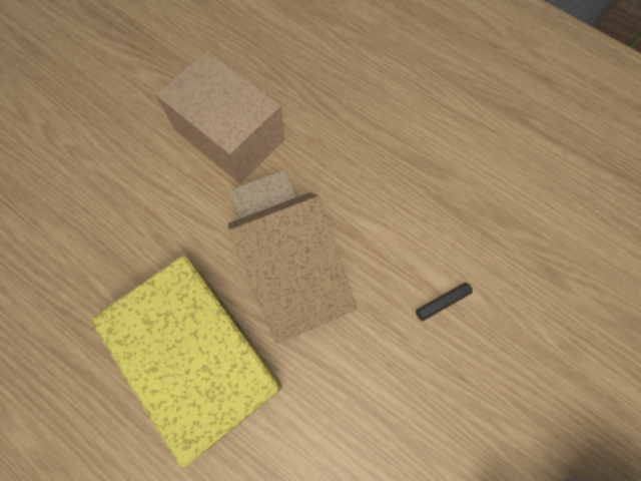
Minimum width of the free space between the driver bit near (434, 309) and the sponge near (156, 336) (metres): 0.11
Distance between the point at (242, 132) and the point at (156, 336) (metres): 0.15
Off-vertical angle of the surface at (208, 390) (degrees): 90
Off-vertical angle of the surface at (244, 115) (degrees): 90
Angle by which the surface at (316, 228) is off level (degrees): 32
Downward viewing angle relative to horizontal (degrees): 72
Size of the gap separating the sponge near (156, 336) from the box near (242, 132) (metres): 0.08
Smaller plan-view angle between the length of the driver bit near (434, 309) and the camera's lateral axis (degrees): 28
